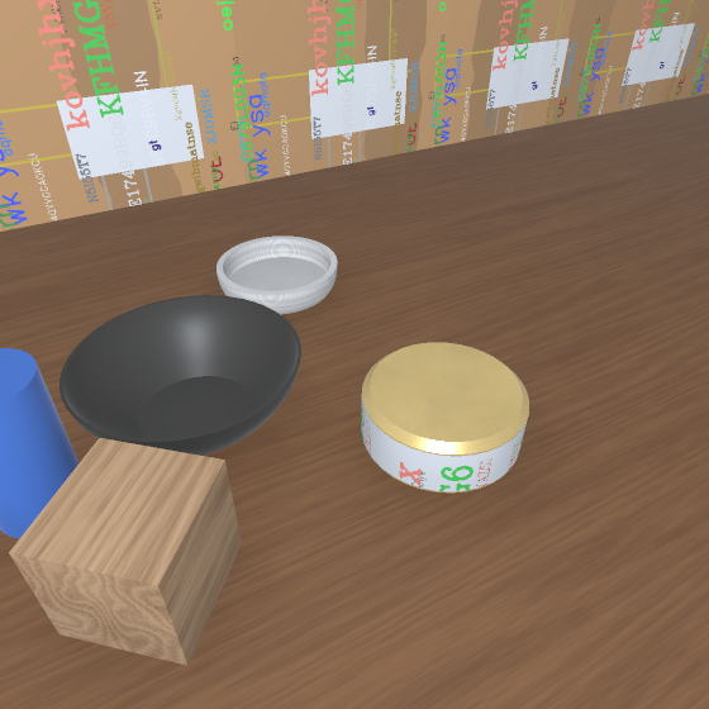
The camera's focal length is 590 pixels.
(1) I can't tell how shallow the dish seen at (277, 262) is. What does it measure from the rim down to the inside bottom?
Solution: 1.5 cm
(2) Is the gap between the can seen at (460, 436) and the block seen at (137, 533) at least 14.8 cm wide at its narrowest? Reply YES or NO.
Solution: NO
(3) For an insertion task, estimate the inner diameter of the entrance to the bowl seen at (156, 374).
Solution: 11.7 cm
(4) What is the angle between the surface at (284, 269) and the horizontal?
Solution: 0°
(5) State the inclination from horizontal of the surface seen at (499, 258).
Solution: 0°
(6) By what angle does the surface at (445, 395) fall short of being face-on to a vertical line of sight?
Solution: 0°
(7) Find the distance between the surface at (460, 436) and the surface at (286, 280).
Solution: 21.9 cm
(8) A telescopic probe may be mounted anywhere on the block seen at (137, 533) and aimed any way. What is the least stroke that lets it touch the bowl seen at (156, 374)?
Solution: 1.0 cm
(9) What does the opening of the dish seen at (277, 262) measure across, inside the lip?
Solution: 7.9 cm
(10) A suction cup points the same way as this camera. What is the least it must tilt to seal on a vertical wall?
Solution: 38°
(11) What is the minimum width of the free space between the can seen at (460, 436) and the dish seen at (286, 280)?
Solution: 10.1 cm
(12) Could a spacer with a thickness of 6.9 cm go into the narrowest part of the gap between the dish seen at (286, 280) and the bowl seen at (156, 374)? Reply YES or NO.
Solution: NO
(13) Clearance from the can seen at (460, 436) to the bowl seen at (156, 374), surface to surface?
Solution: 3.4 cm
